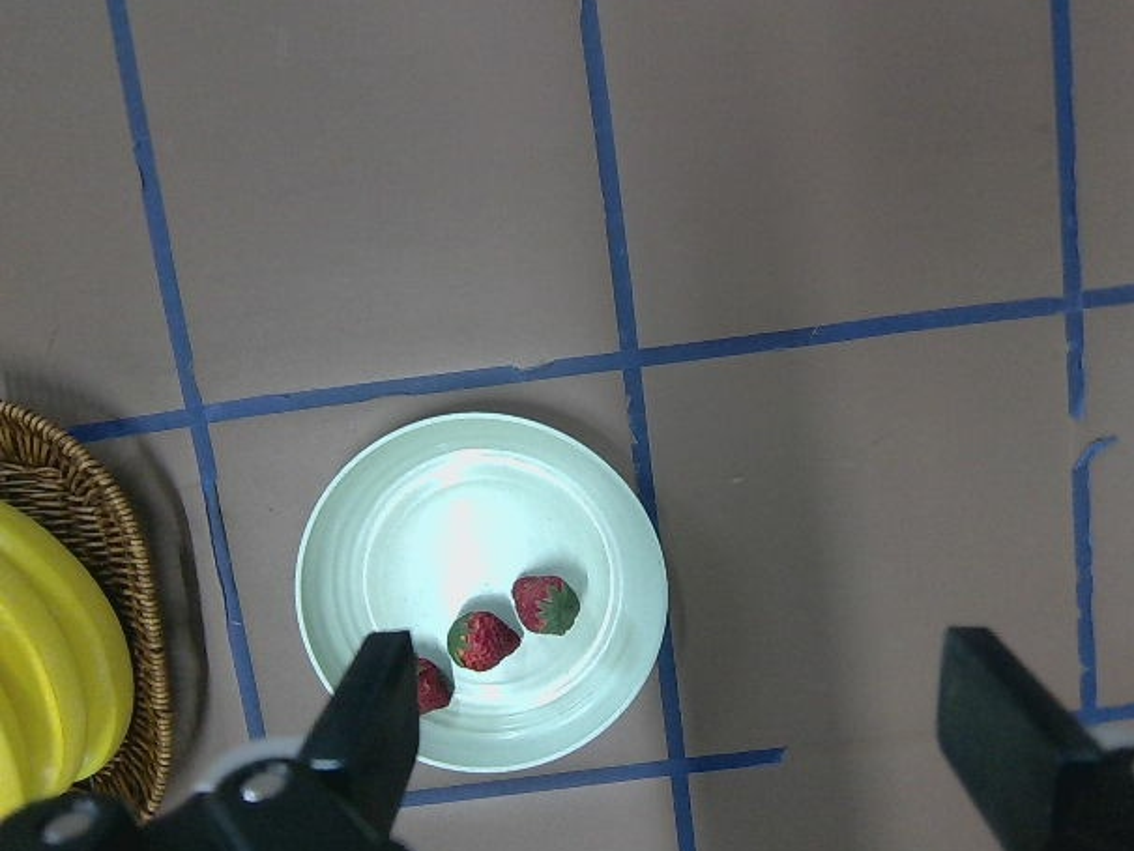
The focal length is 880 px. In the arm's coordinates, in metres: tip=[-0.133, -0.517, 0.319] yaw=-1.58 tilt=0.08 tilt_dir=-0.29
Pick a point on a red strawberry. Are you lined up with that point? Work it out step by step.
Red strawberry: at (547, 601)
Where the gripper would land: (636, 434)
Gap right in the picture ≈ -0.047 m
Gap up in the picture ≈ -0.083 m
Picture right, in the arm's axes = (cos(yaw), sin(yaw)) = (cos(-1.58), sin(-1.58)) = (-0.009, -1.000)
Picture up, in the arm's axes = (-sin(yaw), cos(yaw)) = (1.000, -0.009)
Move = gap right * picture right + gap up * picture up = -0.047 * (-0.009, -1.000) + (-0.083) * (1.000, -0.009) = (-0.083, 0.048) m
New position = tip + move = (-0.133, -0.517) + (-0.083, 0.048) = (-0.216, -0.469) m
Length of the move = sqrt((-0.083)^2 + 0.048^2) = 0.096 m
Lined up (within 0.02 m)? 0.096 >= 0.02, so no
